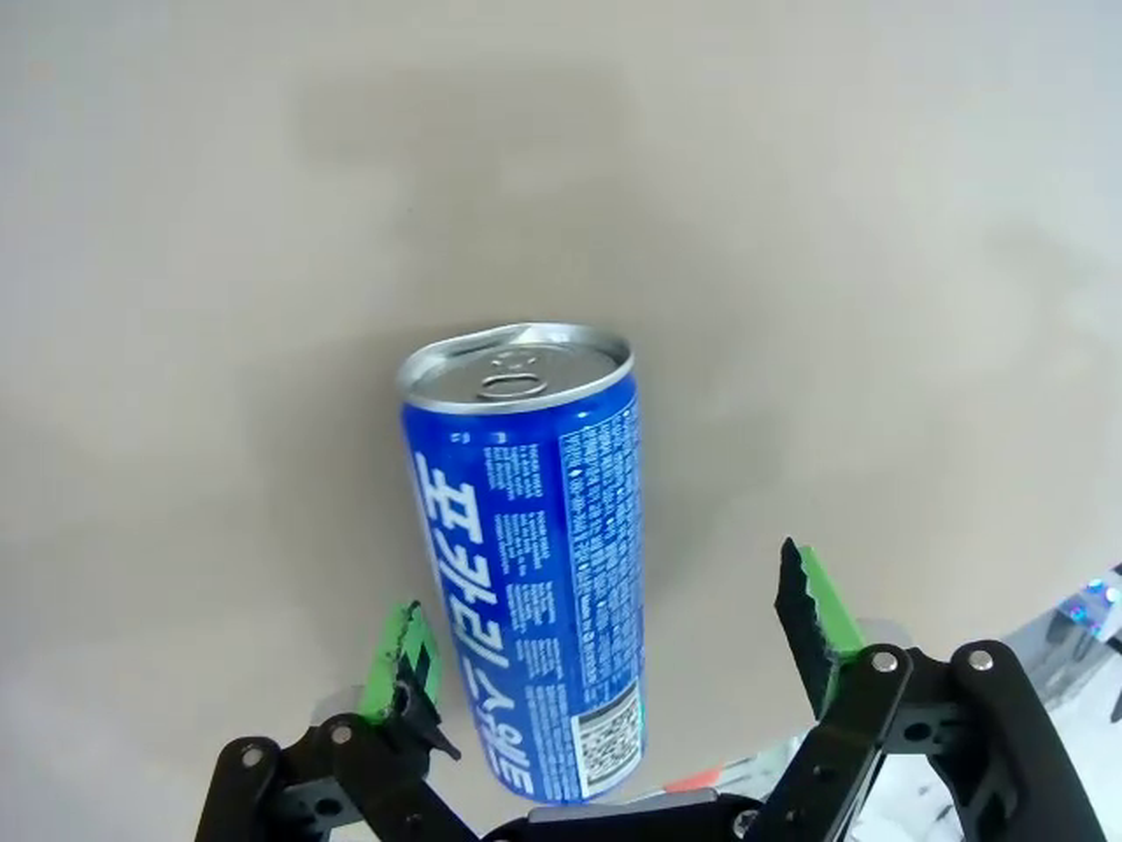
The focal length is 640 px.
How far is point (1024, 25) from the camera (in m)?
0.16
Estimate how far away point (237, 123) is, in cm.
12.1
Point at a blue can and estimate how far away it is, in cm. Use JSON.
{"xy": [528, 546], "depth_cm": 12.6}
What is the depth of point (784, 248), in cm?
17.3
